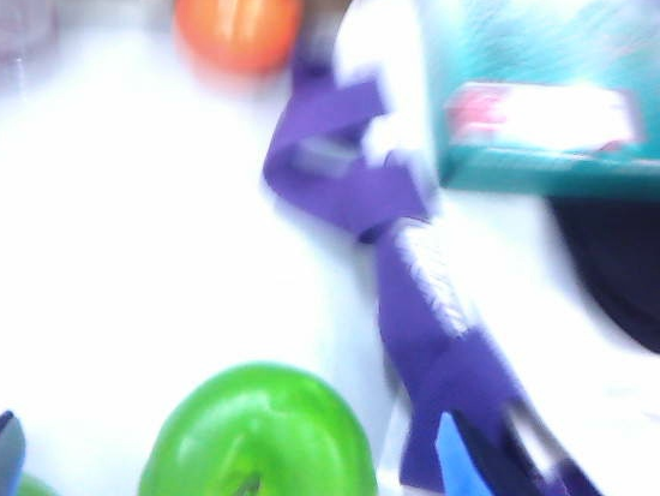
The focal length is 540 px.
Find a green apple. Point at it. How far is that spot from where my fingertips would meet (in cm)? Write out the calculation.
Where the fingertips would meet: at (231, 418), depth ~ 9.6 cm
Green apple: at (258, 436), depth ~ 17.7 cm
Ahead = object depth - fingertip depth = 17.7 - 9.6 = 8.1 cm
Right of the fingertips ~ 0.1 cm
Down from the fingertips ~ 3.7 cm
Straight-line distance = sqrt(ahead**2 + right**2 + down**2) = sqrt(8.1**2 + 0.1**2 + 3.7**2) = 8.9 cm
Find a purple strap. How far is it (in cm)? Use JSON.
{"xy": [372, 184], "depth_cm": 24.7}
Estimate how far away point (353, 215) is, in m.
0.251
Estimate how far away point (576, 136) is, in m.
0.219
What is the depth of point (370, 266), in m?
0.290
